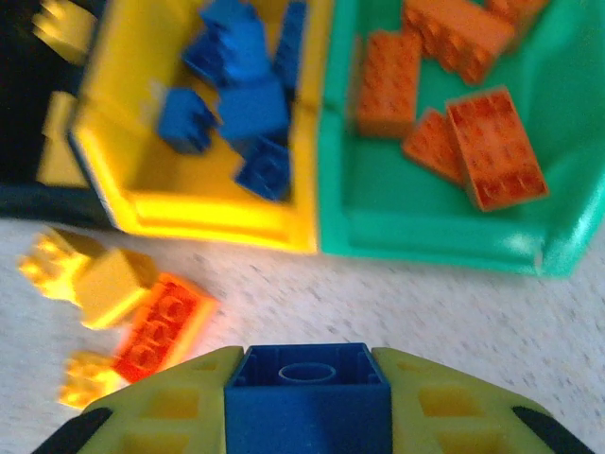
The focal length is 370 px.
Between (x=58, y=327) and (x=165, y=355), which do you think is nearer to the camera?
(x=165, y=355)

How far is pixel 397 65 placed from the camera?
21.5 cm

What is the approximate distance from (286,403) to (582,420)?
0.200 meters

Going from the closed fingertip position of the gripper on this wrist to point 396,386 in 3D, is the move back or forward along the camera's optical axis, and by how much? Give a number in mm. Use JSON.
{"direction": "back", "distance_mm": 24}

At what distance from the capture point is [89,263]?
0.221 meters

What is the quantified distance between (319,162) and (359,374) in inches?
4.11

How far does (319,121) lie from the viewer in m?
0.159

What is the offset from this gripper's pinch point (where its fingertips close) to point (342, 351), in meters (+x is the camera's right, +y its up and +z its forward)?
(0.008, 0.007, -0.008)

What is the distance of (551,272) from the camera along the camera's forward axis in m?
0.168

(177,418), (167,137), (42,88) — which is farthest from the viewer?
(42,88)

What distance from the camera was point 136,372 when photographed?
211 mm

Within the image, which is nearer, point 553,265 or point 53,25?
point 553,265

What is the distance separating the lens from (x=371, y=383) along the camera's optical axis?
0.237 ft

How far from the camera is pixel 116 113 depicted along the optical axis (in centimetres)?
19.5

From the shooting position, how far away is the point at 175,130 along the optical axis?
0.731 ft

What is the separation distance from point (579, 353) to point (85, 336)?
29.5 cm

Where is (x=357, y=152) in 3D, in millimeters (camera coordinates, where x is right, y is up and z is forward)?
(34, 49, 231)

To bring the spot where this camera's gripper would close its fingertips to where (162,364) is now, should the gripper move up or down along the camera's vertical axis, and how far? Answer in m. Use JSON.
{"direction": "down", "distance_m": 0.042}

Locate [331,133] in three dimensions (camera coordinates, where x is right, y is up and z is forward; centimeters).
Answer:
(1.2, 4.1, 15.6)

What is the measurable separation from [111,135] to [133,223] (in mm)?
49

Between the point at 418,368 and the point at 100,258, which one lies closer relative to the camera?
the point at 418,368

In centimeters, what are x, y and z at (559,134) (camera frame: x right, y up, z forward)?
(12.1, 4.6, 17.4)

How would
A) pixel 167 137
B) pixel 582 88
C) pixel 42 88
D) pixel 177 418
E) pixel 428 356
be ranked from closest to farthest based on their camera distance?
pixel 177 418 → pixel 582 88 → pixel 428 356 → pixel 167 137 → pixel 42 88

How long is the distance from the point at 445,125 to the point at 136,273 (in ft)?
0.660

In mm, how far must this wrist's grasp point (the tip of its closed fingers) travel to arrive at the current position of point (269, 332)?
134

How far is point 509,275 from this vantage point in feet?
0.671

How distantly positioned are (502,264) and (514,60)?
0.452 ft
